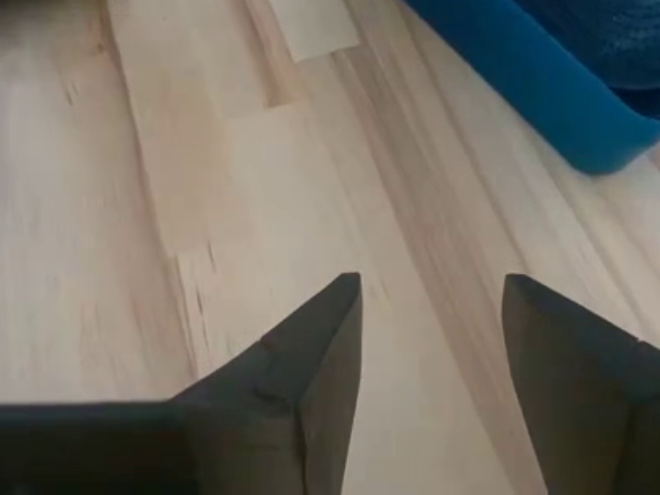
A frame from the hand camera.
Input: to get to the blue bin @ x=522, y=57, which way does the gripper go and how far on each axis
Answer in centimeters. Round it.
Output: 5 cm to the right, 3 cm up and 17 cm forward
